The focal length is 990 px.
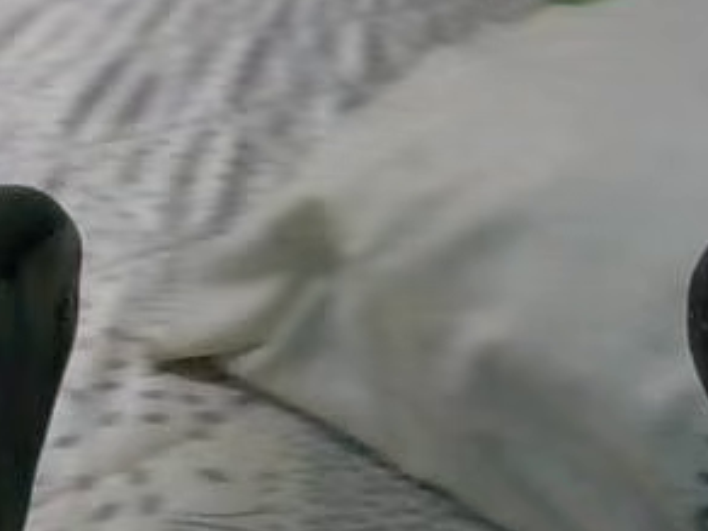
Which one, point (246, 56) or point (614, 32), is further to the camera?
point (246, 56)

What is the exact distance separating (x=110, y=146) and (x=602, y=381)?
31.6 centimetres

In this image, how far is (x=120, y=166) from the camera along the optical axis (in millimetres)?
485

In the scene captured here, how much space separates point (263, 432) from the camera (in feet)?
1.127

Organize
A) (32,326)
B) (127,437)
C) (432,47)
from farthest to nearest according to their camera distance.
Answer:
(432,47), (127,437), (32,326)

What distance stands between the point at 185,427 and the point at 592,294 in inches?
5.88

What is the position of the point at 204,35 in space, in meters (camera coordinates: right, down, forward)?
(-0.097, -0.150, 0.635)

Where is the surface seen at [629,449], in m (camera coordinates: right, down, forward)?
(0.072, 0.048, 0.266)

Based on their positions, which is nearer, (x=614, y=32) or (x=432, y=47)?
(x=614, y=32)

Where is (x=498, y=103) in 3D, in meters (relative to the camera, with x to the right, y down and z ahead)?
(0.046, -0.052, 0.314)

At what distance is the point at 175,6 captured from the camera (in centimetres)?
67.4

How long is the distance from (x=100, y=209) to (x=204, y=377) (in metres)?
0.125

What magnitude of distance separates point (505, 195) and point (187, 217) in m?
0.205

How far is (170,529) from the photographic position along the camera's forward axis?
306mm

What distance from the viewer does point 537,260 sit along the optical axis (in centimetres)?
27.8

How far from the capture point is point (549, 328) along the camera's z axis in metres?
0.274

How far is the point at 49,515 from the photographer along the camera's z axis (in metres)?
0.304

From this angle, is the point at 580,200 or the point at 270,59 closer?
the point at 580,200

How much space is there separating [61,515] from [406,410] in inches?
4.33

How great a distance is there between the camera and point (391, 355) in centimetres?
31.2

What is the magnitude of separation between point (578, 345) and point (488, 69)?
0.367 feet

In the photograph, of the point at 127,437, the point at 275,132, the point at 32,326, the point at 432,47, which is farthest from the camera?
the point at 432,47

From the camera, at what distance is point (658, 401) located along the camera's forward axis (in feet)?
0.844
